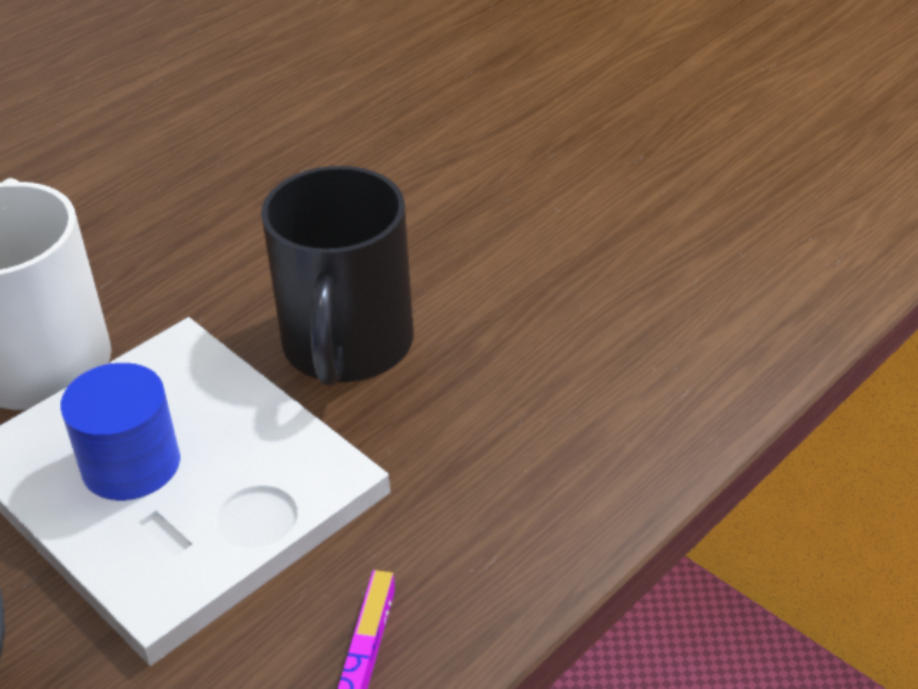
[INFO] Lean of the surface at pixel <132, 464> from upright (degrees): 0°
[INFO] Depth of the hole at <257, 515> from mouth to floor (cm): 0.4 cm
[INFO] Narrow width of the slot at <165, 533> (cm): 1.0 cm
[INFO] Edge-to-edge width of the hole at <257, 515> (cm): 3.8 cm
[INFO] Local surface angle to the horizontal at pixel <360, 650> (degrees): 1°
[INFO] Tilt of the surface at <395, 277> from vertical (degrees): 0°
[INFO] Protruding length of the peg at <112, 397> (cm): 4.6 cm
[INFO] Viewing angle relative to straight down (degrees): 47°
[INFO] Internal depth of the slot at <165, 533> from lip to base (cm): 0.4 cm
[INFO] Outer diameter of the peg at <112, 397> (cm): 4.8 cm
